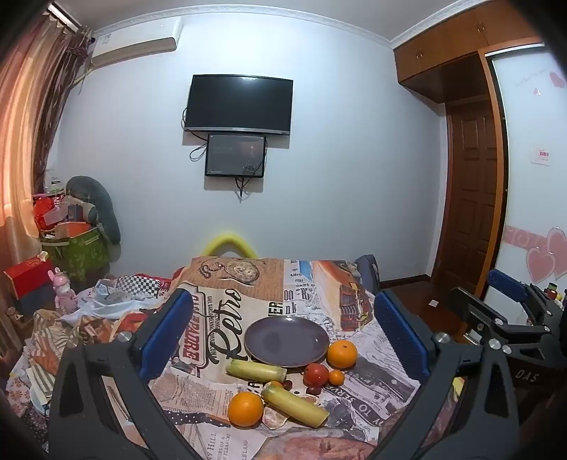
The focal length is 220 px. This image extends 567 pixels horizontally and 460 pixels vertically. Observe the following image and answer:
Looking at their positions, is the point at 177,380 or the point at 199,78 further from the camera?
the point at 199,78

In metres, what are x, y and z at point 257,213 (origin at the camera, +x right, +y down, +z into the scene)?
(-0.188, -0.107, 1.537)

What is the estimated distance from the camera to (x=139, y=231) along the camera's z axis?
1.36 metres

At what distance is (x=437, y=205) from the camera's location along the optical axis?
1.93 meters

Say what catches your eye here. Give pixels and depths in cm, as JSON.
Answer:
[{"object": "red tomato", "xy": [315, 374], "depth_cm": 33.1}, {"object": "small orange mandarin", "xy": [337, 377], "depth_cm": 33.5}, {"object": "large orange", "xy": [342, 353], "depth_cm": 38.2}, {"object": "round purple-grey plate", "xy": [286, 340], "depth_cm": 46.4}, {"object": "pale yellow-green corn cob", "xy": [256, 370], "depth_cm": 34.1}]

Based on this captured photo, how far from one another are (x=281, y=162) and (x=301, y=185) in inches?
8.63

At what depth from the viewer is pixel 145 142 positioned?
1.25m

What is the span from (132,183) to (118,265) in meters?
0.67

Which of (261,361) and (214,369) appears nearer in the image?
(214,369)

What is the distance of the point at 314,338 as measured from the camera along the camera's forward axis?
0.47 metres

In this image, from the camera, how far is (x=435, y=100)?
5.356 ft

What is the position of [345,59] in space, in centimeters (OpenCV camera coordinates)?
(52.7, -145.2, 140.7)

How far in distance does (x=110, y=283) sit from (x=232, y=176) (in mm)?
1009

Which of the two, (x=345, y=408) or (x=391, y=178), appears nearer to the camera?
(x=345, y=408)

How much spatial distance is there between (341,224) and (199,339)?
145.4 centimetres

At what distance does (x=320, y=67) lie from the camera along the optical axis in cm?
139.0

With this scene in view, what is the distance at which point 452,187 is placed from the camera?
1719mm

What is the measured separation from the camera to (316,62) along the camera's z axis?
1373 millimetres
